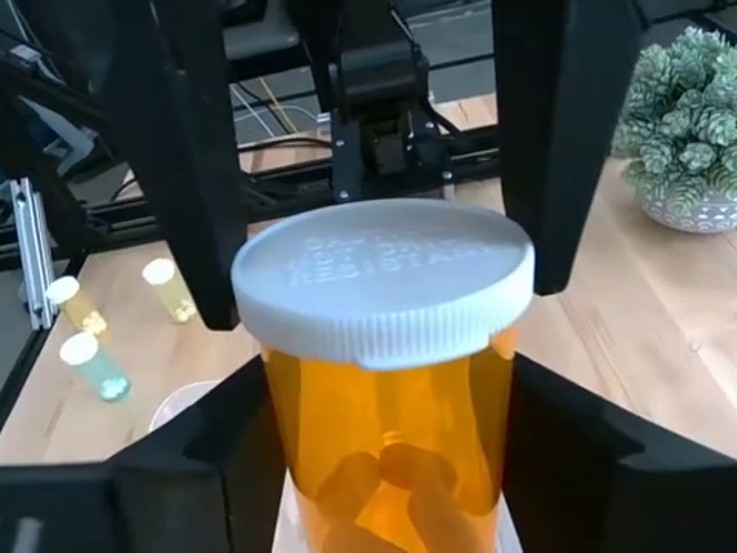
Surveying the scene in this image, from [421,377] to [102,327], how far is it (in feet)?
1.464

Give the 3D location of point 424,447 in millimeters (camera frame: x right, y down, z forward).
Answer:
(8, 25, 72)

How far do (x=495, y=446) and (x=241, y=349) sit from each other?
1.171ft

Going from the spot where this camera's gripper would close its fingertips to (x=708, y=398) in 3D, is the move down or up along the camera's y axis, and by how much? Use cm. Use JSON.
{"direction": "down", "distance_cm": 5.9}

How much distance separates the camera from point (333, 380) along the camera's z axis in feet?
0.220

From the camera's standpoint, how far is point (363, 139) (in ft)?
1.646

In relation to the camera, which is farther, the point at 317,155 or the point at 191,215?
the point at 317,155

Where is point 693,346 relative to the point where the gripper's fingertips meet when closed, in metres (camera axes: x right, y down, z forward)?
(0.216, 0.029, 0.239)

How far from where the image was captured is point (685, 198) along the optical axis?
1.184ft

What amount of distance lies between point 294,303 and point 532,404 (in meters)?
0.041

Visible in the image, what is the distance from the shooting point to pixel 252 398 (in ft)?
0.250

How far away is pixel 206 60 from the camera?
0.240 feet

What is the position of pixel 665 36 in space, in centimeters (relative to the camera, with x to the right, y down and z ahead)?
(145.4, -117.9, 249.2)

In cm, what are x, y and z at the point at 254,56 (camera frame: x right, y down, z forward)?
(-18.0, -34.6, 76.9)

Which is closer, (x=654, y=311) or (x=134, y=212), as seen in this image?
(x=654, y=311)

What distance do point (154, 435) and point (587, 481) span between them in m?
0.057

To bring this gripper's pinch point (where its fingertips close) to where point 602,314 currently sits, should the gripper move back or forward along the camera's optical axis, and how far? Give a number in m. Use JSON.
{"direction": "forward", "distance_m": 0.270}

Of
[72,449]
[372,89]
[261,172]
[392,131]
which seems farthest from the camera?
[261,172]

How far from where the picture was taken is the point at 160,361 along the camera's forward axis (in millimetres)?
416

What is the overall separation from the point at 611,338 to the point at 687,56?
0.207 m

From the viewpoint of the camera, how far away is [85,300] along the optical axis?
0.420m

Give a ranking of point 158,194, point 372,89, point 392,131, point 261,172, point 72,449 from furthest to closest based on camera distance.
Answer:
point 261,172 → point 392,131 → point 372,89 → point 72,449 → point 158,194

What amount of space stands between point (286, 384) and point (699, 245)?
0.440 metres

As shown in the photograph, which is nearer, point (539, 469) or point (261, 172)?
point (539, 469)

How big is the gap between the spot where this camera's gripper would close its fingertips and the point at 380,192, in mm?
413

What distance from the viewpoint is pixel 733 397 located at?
0.320m

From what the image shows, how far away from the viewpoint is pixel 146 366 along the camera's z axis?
16.31 inches
